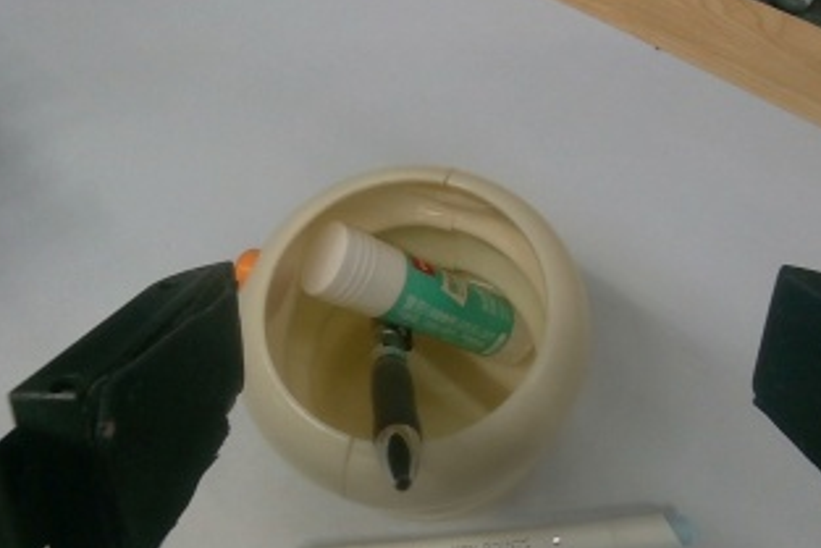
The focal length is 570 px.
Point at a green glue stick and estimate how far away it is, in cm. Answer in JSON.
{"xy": [360, 276], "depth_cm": 18.0}
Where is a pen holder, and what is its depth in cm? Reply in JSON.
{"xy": [434, 218], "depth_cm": 20.1}
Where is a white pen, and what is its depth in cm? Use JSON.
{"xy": [646, 533], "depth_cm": 20.5}
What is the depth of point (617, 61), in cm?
32.3
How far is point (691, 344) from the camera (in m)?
0.245
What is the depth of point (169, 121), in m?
0.323
